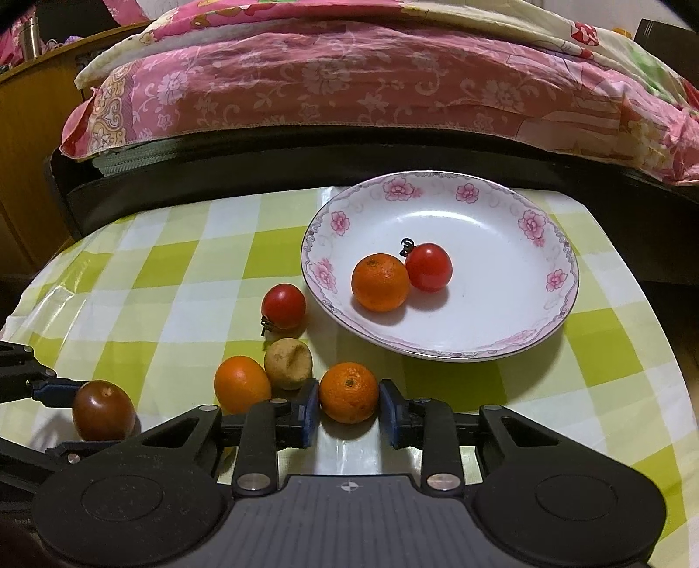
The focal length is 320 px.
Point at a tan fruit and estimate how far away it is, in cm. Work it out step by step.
Location: (288, 358)
Edge pixels: (288, 337), (288, 391)
Apparent span = 391 - 337 = 54 px
Actual span ≈ 2.9 cm
Distance from the camera = focal length × actual span / apparent span = 320 × 2.9 / 54 = 17.2 cm
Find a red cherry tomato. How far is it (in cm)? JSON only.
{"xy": [428, 266], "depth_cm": 19.1}
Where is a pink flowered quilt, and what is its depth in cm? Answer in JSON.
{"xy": [349, 78], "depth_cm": 23.8}
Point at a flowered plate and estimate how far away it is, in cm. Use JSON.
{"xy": [550, 323], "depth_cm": 15.1}
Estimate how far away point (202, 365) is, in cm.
19.1
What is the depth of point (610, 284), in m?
0.199
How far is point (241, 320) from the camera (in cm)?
21.4
